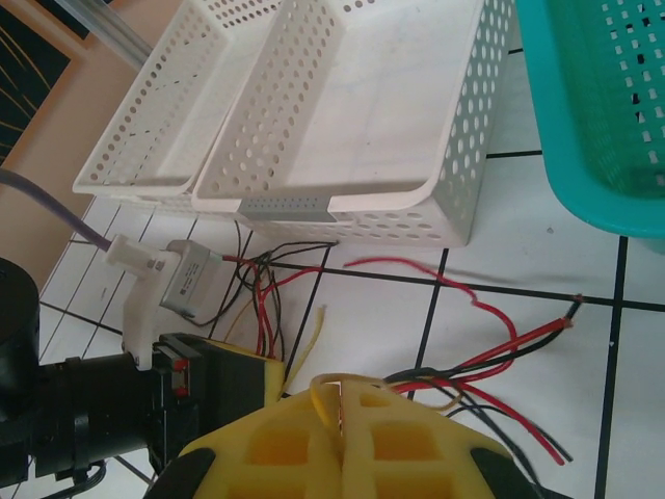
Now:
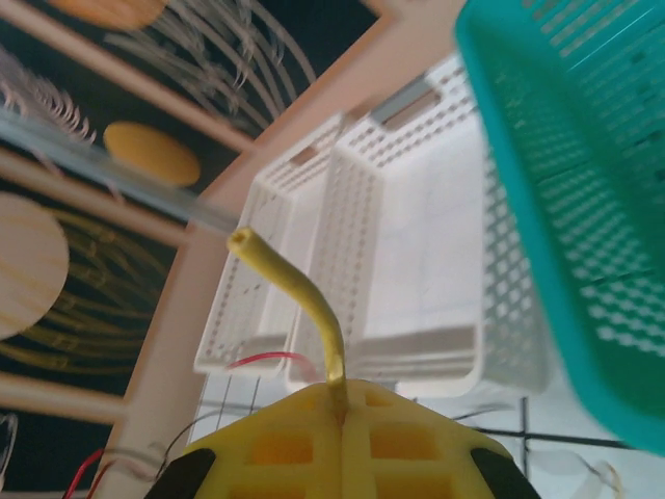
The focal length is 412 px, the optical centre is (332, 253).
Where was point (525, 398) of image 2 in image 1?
[447, 249]
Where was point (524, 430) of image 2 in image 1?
[438, 278]
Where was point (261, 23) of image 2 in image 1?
out of view
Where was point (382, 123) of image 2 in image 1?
out of view
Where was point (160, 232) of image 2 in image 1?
[48, 31]
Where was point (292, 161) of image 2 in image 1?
out of view
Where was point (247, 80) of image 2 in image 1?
out of view
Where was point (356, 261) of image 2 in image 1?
[296, 103]
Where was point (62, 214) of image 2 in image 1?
out of view
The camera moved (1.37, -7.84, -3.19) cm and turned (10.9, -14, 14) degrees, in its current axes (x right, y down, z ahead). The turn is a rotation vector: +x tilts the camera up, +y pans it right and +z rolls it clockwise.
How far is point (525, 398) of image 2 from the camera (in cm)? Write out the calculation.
Same point in image 1: (447, 249)
Lens distortion: small
Corrected for the turn = (447, 249) rotated by (-10.9, 14, -14) degrees = (572, 287)
Parallax in y = 287 - 398 = -111 px
Pixels from centre = 287 - 253 = 34 px
Depth = (focal length * move down - pixels from centre * move ahead) / parallax = (412 * (-7.84) - 34 * (-3.19)) / (-111) = (-3230.08 - (-108.46)) / (-111) = -3121.62 / (-111) = 28.1 cm
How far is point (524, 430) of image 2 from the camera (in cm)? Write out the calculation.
Same point in image 1: (438, 278)
Lens distortion: small
Corrected for the turn = (438, 278) rotated by (-10.9, 14, -14) degrees = (572, 321)
Parallax in y = 321 - 430 = -109 px
Pixels from centre = 321 - 253 = 68 px
Depth = (focal length * move down - pixels from centre * move ahead) / parallax = (412 * (-7.84) - 68 * (-3.19)) / (-109) = (-3230.08 - (-216.92)) / (-109) = -3013.16 / (-109) = 27.6 cm
